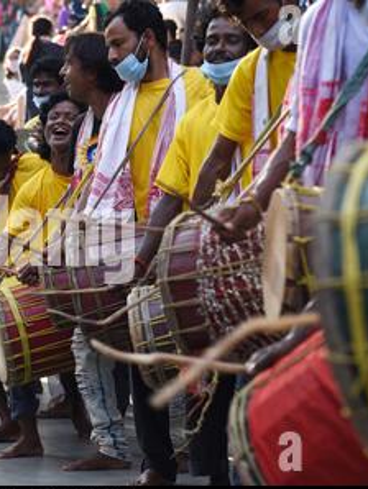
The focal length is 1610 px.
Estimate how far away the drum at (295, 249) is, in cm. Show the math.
Endpoints: (291, 182), (278, 316)
Physical size: about 32.6 cm
Size in the image = sqrt((291 - 278)^2 + (316 - 182)^2) = 135 px
Distance from the camera = focal length * physical size / size in the image = 1610 * 32.6 / 135 = 388.8 cm
